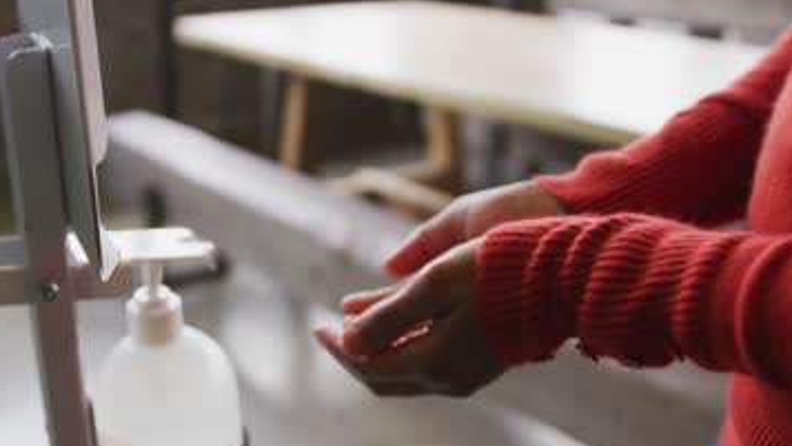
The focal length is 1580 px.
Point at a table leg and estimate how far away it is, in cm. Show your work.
Pixel: (293, 125)
Edge pixels: (293, 169), (296, 76)
Apparent span = √((296 - 293)² + (169 - 76)²) = 93 px
Real span ≈ 21.5 cm
Distance = focal length · real span / apparent span = 1580 · 21.5 / 93 = 365.3 cm
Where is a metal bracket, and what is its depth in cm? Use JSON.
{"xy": [7, 274], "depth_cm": 97.6}
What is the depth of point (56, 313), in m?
0.990
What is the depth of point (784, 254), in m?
0.934
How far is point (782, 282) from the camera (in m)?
0.927
